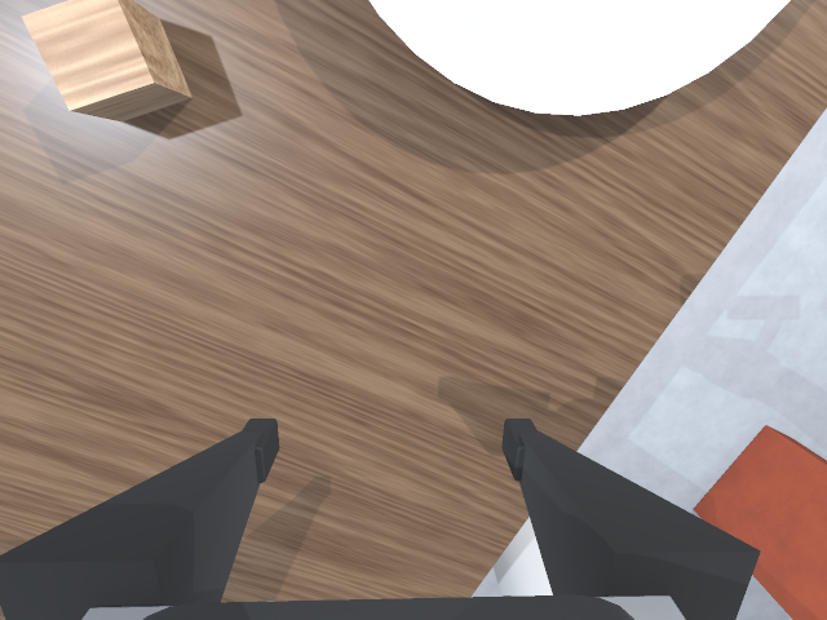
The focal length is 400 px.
State whether point (189,438) appears left or right of the gripper.
Answer: left
Forward distance along the tool axis, fingertips to the block?
Answer: 5.3 cm
Do you know how far the fingertips are from point (87,168)?
Answer: 16.8 cm
tcp to point (154,25) along the approach axis, how far
Answer: 7.3 cm
